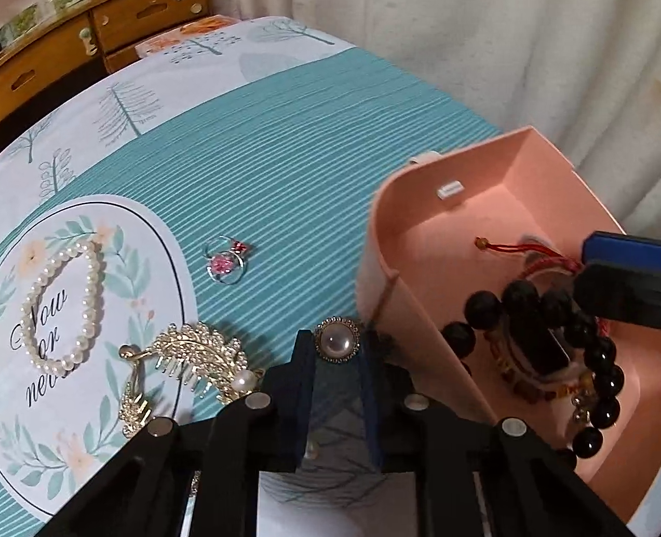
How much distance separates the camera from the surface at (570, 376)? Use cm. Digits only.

10.0

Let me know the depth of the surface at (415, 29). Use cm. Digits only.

29.2

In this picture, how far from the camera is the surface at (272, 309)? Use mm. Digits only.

139

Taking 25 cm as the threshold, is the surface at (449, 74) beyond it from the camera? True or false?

true

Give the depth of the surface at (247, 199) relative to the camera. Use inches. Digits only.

6.6

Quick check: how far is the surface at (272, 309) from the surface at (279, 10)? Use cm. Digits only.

67.0

